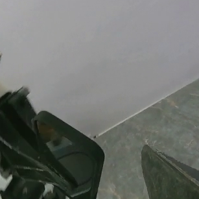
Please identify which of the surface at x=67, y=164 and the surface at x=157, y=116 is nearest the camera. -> The surface at x=67, y=164.
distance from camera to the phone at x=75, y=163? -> 0.284 metres.
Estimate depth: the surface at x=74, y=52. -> 0.717 metres.
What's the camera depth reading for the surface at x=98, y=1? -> 0.660 metres.
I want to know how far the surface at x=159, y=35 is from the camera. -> 0.710 metres.
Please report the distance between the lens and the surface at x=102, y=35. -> 0.699 metres.
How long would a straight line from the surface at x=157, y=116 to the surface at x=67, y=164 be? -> 0.424 metres.
